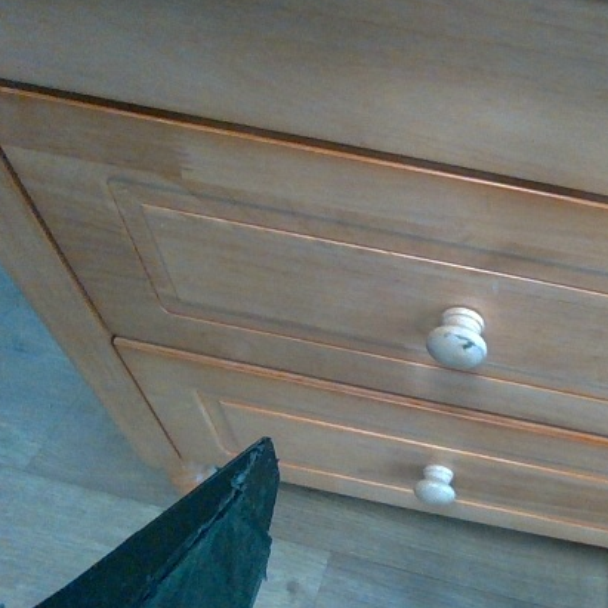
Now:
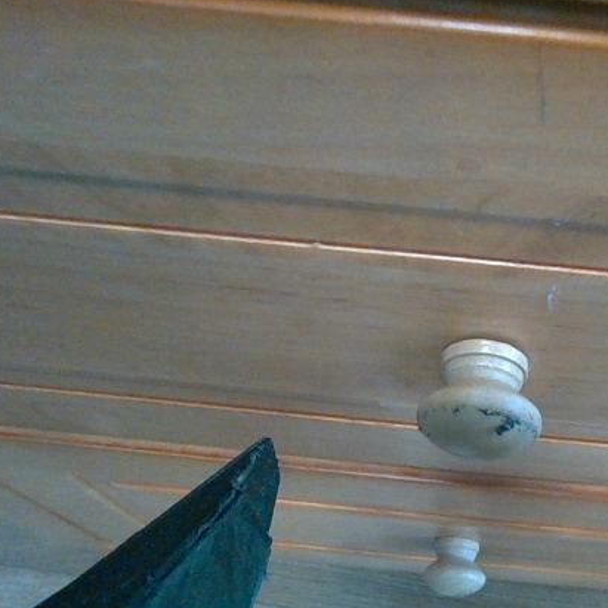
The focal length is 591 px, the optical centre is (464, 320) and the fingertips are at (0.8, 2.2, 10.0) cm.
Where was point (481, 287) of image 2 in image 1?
[462, 279]
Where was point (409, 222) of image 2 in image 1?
[433, 246]
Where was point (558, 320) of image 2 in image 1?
[498, 300]
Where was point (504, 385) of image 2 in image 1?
[470, 328]
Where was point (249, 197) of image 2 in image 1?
[366, 228]
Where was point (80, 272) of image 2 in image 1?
[274, 255]
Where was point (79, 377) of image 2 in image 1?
[241, 317]
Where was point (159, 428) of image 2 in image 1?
[272, 356]
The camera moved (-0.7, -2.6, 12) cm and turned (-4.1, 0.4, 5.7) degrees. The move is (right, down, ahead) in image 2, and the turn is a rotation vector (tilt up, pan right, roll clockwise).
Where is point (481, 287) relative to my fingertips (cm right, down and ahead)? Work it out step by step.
In image 1: (462, 279)
Lens distortion: small
Corrected for the turn = (462, 279) rotated by (4.1, -0.4, -5.7) degrees = (452, 237)
Disparity in y = 237 - 287 = -50 px
Pixels from centre = 237 - 320 = -83 px
Depth = (focal length × move down - pixels from centre × move ahead) / disparity = (591 × (-2.6) - (-83) × 12) / (-50) = (-1536.6 - (-996)) / (-50) = -540.6 / (-50) = 10.8 cm
Right of the camera = (x - centre x) × depth / focal length = (481 - 464) × 10.8 / 591 = 0.3 cm
Down from the camera = (y - centre y) × depth / focal length = (287 - 320) × 10.8 / 591 = -0.6 cm
From the fingertips = (right, down, depth) - fingertips = (0.3, -0.6, 10.8) - (0.8, 2.2, 10.0) = (-0.5, -2.8, 0.8) cm
Would closing now pinch that exact spot? no
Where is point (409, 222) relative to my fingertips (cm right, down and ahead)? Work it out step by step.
In image 1: (433, 246)
Lens distortion: small, but the shift is too small to rely on once the turn is undone
Estimated depth ≈ 9.2 cm
Right of the camera = (x - centre x) × depth / focal length = (409 - 464) × 9.2 / 591 = -0.9 cm
Down from the camera = (y - centre y) × depth / focal length = (222 - 320) × 9.2 / 591 = -1.5 cm
From the fingertips = (right, down, depth) - fingertips = (-0.9, -1.5, 9.2) - (0.8, 2.2, 10.0) = (-1.7, -3.7, -0.8) cm
Would closing now pinch that exact spot? no
